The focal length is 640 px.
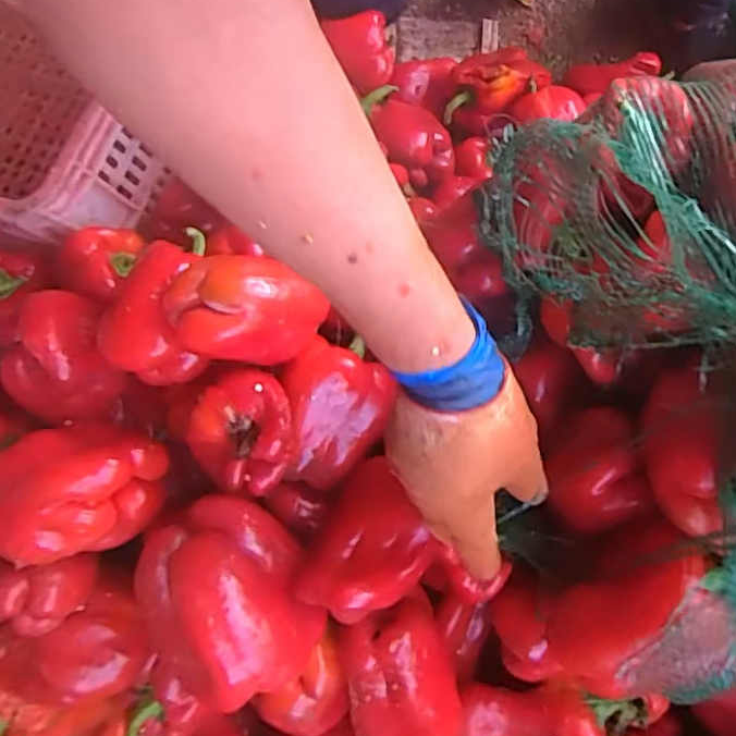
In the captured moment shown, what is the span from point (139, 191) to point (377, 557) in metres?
0.433

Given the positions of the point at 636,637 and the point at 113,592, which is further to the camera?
the point at 113,592

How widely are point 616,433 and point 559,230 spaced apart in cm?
14.5

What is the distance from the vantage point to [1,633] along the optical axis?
60.2 cm

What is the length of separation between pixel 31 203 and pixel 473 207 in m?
0.361

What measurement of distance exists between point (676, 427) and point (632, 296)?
3.63 inches

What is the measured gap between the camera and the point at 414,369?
13.61 inches

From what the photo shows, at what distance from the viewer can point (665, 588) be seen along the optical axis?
364 millimetres

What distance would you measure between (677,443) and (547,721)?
290mm

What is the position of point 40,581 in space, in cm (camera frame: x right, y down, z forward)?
(-21.8, 13.9, 52.2)

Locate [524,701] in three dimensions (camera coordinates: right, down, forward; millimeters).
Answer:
(132, 264, 555)

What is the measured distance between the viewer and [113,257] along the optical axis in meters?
0.614

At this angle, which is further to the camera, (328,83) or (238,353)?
(238,353)

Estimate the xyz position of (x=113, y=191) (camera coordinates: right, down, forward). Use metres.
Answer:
(-0.233, -0.173, 0.633)

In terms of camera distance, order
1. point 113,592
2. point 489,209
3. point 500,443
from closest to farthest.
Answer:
point 500,443 → point 489,209 → point 113,592

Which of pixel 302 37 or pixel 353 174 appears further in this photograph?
pixel 353 174

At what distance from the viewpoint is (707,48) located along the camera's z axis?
2.271 ft

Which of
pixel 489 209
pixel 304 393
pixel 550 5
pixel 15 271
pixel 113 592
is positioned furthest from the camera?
pixel 550 5

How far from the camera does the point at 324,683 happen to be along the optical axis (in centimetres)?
52.8

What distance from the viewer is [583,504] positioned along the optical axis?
0.429 meters

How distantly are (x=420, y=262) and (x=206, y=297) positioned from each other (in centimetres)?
18.9

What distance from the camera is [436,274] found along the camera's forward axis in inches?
12.95

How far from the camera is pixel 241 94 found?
0.803 feet
